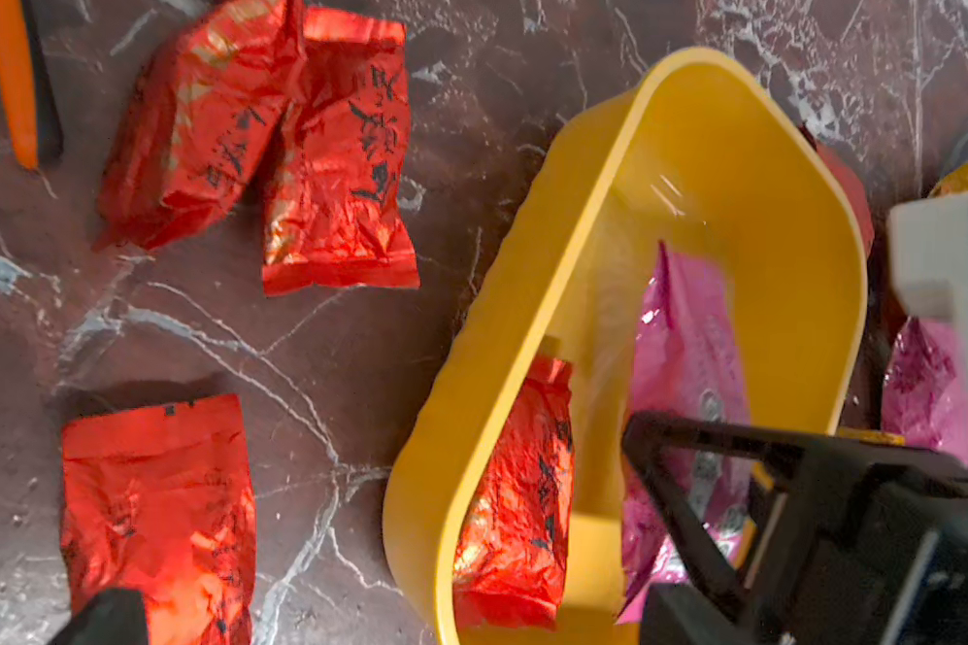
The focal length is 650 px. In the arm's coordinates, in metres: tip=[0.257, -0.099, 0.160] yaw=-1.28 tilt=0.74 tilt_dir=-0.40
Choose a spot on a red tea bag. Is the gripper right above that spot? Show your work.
Red tea bag: pixel (157, 548)
Spot straight below the gripper: (185, 441)
Gap right in the image ≈ -0.010 m
Gap up in the image ≈ -0.027 m
Image right, in the arm's axes = (cos(yaw), sin(yaw)) = (cos(-1.28), sin(-1.28)) = (0.287, -0.958)
Image up, in the arm's axes = (-sin(yaw), cos(yaw)) = (0.958, 0.287)
Move = gap right × image right + gap up × image up = -0.010 × (0.287, -0.958) + (-0.027) × (0.958, 0.287) = (-0.029, 0.002) m
New position = tip + move = (0.257, -0.099) + (-0.029, 0.002) = (0.228, -0.097) m
Distance to move = √((-0.029)² + 0.002²) = 0.029 m
Lined up (within 0.02 m)? 0.029 ≥ 0.02, so no
